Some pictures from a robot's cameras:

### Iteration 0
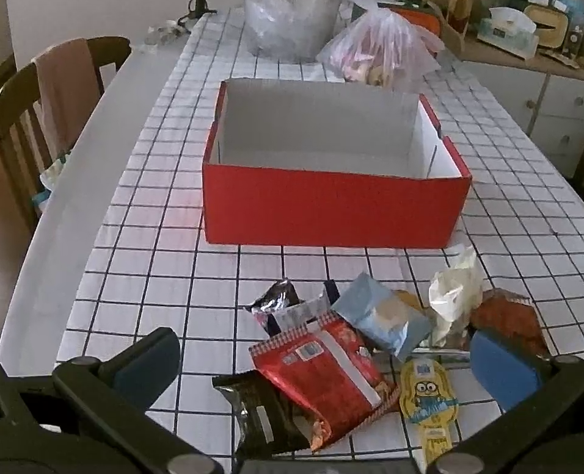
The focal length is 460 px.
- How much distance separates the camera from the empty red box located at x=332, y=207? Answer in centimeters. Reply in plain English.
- Around 46.4 centimetres.
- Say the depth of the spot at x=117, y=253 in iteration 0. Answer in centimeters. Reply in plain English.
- Somewhere near 47.7 centimetres.

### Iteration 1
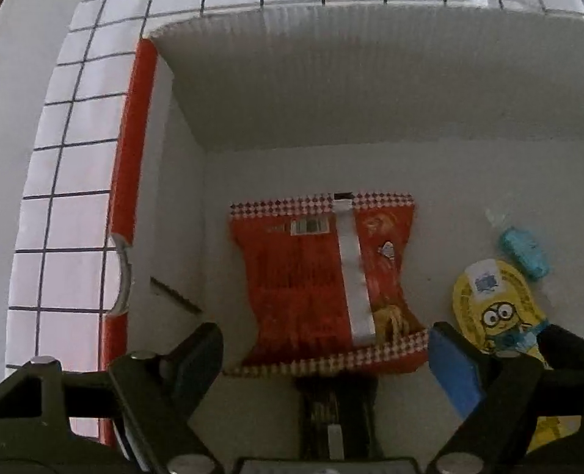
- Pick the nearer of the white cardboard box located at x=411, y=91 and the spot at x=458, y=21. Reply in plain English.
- The spot at x=458, y=21 is nearer the lens.
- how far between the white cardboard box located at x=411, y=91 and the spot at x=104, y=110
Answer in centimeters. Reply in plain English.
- 20.8 centimetres or so.
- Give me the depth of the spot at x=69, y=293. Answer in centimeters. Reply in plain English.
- Looks like 25.5 centimetres.

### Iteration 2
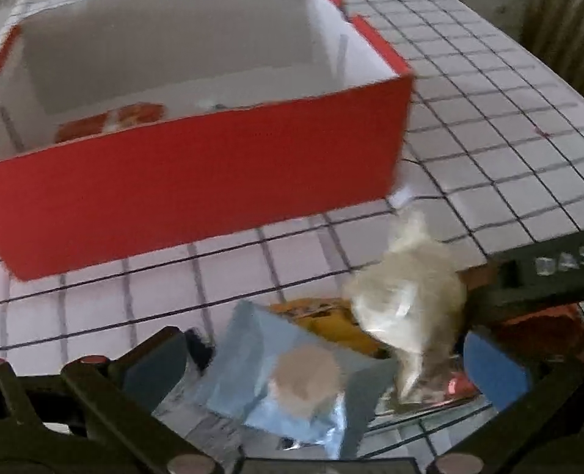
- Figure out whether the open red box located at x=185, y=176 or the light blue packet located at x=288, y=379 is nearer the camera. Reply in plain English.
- The light blue packet sits closer.

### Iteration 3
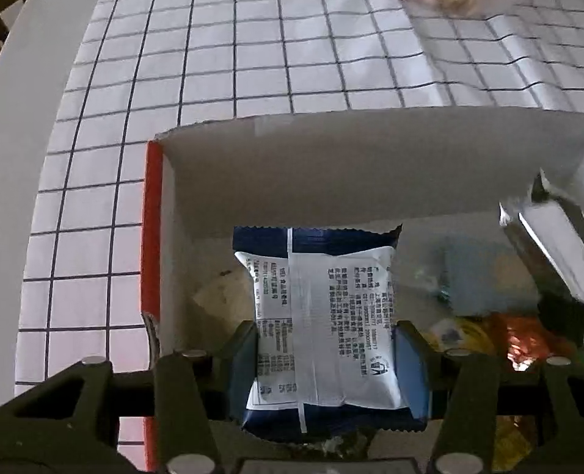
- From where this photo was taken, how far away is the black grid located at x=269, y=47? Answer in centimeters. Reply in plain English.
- It's roughly 40.3 centimetres from the lens.
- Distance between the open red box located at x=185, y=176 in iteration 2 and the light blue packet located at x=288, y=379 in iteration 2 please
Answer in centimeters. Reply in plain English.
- It's about 12.3 centimetres.
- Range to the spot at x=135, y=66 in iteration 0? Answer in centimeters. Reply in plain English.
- The spot at x=135, y=66 in iteration 0 sits about 87.2 centimetres away.
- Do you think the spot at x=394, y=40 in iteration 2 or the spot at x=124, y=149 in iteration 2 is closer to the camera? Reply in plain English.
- The closer one is the spot at x=124, y=149 in iteration 2.
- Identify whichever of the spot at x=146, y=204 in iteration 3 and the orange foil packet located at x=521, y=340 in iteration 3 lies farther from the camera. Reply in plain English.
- The orange foil packet located at x=521, y=340 in iteration 3 is farther.
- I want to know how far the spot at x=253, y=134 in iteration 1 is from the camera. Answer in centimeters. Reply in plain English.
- The spot at x=253, y=134 in iteration 1 sits about 25.4 centimetres away.
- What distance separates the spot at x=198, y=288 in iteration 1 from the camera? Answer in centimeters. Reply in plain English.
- 23.5 centimetres from the camera.
